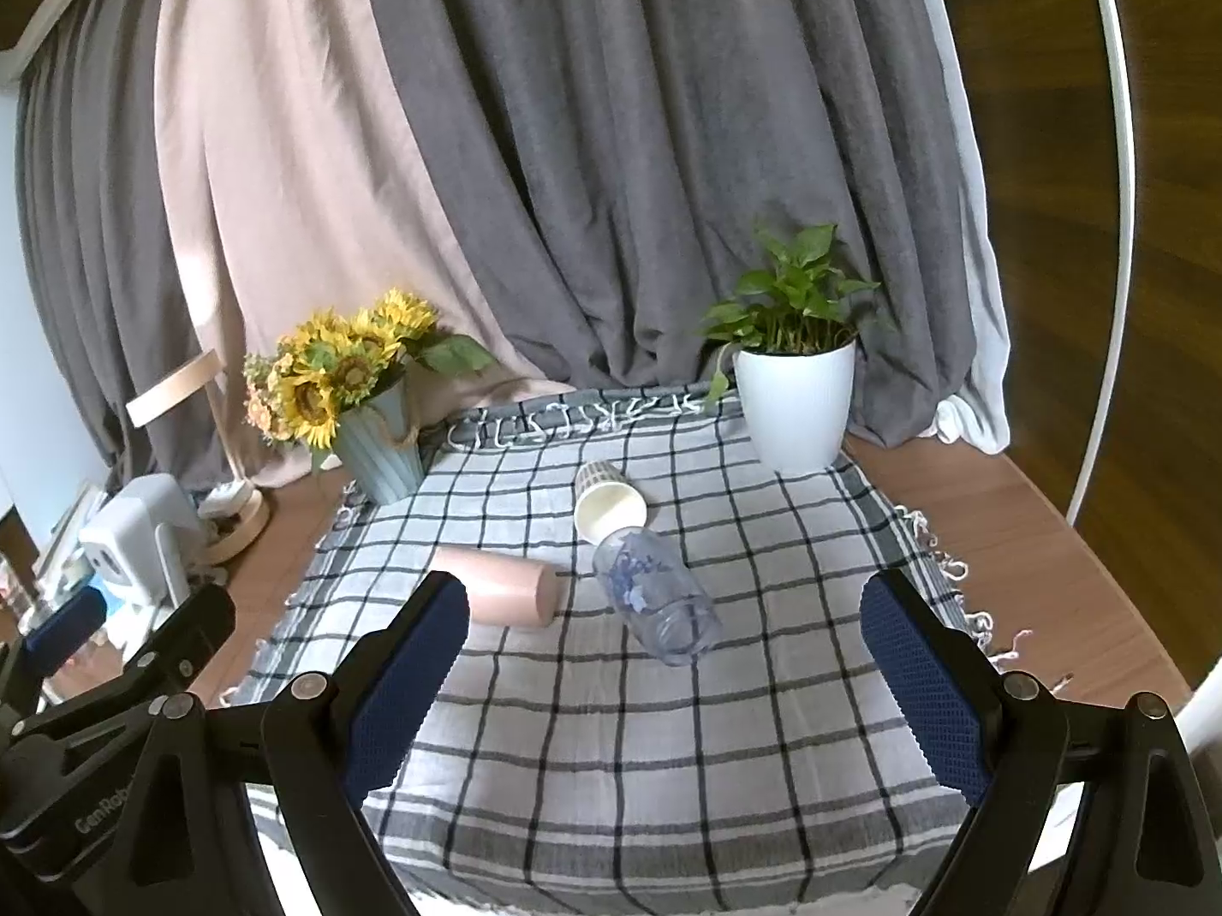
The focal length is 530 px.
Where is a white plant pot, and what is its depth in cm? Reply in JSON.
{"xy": [795, 400], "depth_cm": 54.6}
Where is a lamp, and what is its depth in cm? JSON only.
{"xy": [235, 504], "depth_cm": 63.9}
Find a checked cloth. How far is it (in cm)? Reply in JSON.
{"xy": [572, 775], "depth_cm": 31.6}
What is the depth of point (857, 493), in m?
0.546
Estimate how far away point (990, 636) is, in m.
0.346
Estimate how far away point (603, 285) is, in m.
0.682
